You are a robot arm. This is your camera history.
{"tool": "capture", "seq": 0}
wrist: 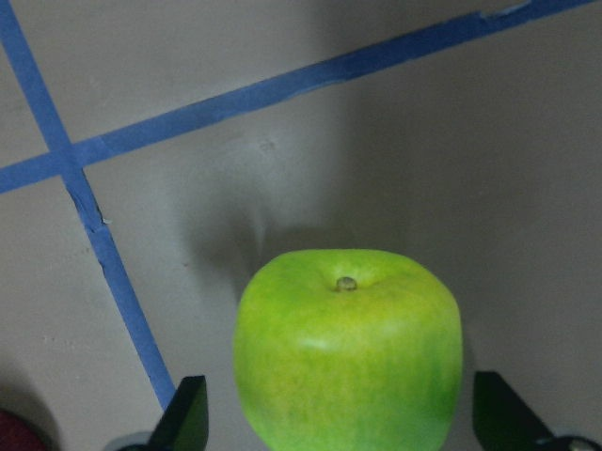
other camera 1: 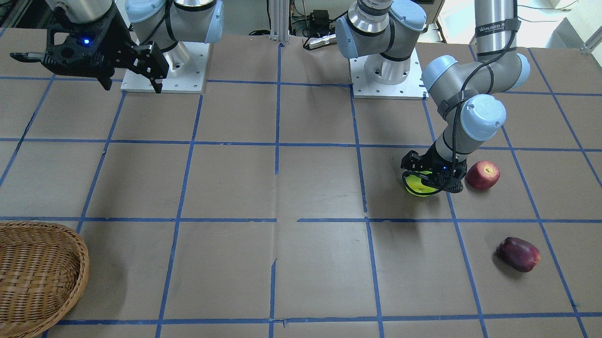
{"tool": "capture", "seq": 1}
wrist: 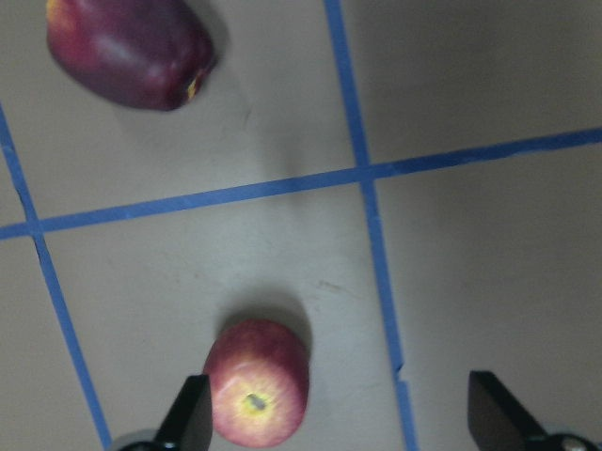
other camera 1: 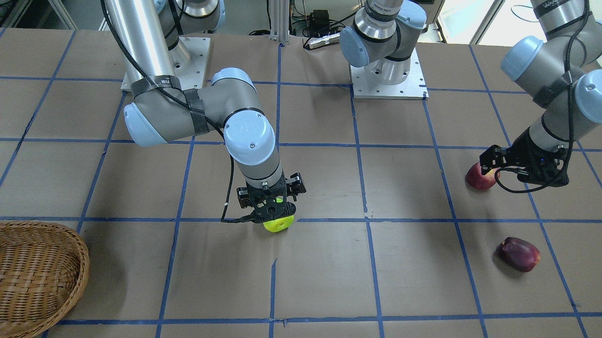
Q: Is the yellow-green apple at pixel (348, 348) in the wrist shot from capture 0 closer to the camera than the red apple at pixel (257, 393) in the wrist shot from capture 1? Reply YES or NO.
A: YES.
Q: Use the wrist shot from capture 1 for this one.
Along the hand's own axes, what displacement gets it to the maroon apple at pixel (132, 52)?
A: Left: 0.102 m; up: 0.140 m; forward: 0.082 m.
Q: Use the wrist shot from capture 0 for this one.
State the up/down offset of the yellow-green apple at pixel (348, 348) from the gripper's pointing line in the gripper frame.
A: Up: 0.027 m.
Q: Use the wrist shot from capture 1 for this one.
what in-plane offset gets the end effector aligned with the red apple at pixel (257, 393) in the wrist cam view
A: Left: 0.042 m; down: 0.057 m.
